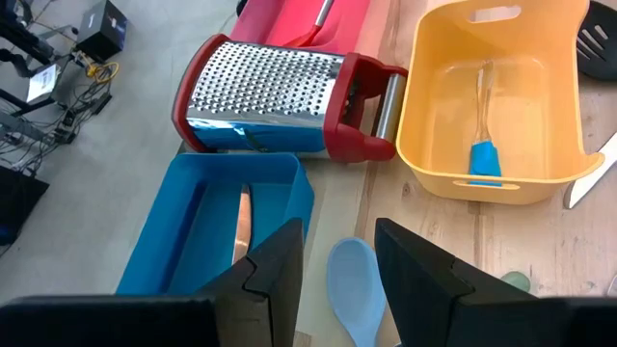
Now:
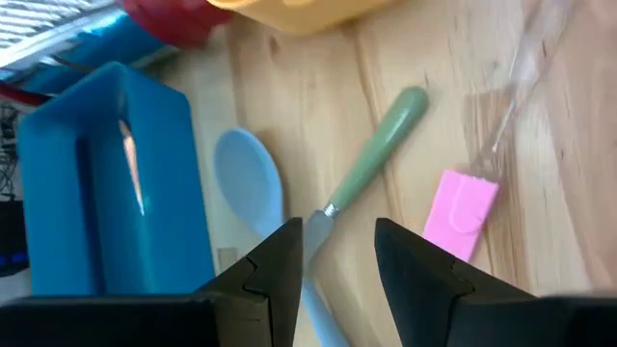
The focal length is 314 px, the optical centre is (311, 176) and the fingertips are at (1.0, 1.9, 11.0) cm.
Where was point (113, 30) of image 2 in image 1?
[303, 132]
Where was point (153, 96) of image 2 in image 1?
[302, 186]
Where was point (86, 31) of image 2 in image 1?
[288, 126]
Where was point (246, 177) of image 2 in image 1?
[353, 282]
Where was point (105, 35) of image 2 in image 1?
[295, 132]
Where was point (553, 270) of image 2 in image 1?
out of view
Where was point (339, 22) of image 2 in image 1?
[471, 200]
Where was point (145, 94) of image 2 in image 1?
[298, 182]
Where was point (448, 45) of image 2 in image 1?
[554, 253]
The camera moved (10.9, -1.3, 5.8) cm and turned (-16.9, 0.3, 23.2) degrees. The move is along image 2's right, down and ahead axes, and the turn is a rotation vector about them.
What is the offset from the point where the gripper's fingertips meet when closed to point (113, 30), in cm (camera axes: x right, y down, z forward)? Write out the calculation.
In image 1: (303, 132)
Lens distortion: small
Corrected for the turn = (303, 132) rotated by (16.9, -0.3, -23.2) degrees = (263, 41)
Shift in x = 263 − 113 = 150 px
Pixels from centre = 263 − 311 = -48 px
Depth = (focal length × move right − pixels from centre × move ahead) / shift = (314 × 10.9 − (-48) × 5.8) / 150 = (3422.6 − (-278.4)) / 150 = 3701 / 150 = 24.7 cm
Right of the camera ≈ -15.8 cm
Down from the camera ≈ -11.7 cm
From the fingertips = (right, down, depth) − fingertips = (-15.8, -11.7, 24.7) − (1.0, 1.9, 11.0) = (-16.8, -13.6, 13.7) cm
Between the fingers? no
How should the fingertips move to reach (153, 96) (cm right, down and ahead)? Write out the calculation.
In image 1: (302, 186)
Lens distortion: small
Corrected for the turn = (302, 186) rotated by (16.9, -0.3, -23.2) degrees = (286, 97)
Shift in x = 286 − 153 = 133 px
Pixels from centre = 286 − 311 = -25 px
Depth = (focal length × move right − pixels from centre × move ahead) / shift = (314 × 10.9 − (-25) × 5.8) / 133 = (3422.6 − (-145)) / 133 = 3567.6 / 133 = 26.8 cm
Right of the camera = (x − centre x) × depth / focal length = (153 − 311) × 26.8 / 314 = -13.5 cm
Down from the camera = (y − centre y) × depth / focal length = (96 − 176) × 26.8 / 314 = -6.8 cm
From the fingertips = (right, down, depth) − fingertips = (-13.5, -6.8, 26.8) − (1.0, 1.9, 11.0) = (-14.5, -8.7, 15.8) cm
Between the fingers? no
